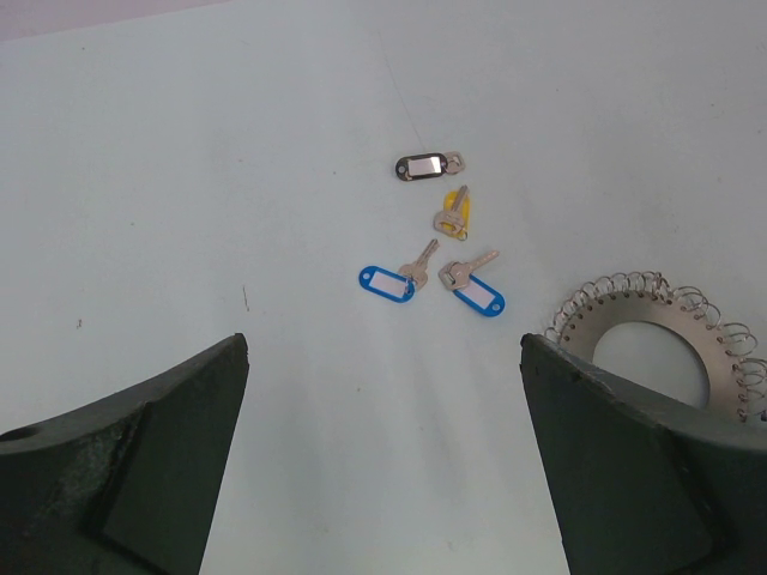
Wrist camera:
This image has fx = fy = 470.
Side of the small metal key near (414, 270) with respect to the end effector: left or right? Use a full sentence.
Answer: In this image, the small metal key near (414, 270) sits on the gripper's right.
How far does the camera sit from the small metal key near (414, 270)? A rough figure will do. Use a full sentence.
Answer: The camera is separated from the small metal key near (414, 270) by 40 cm.
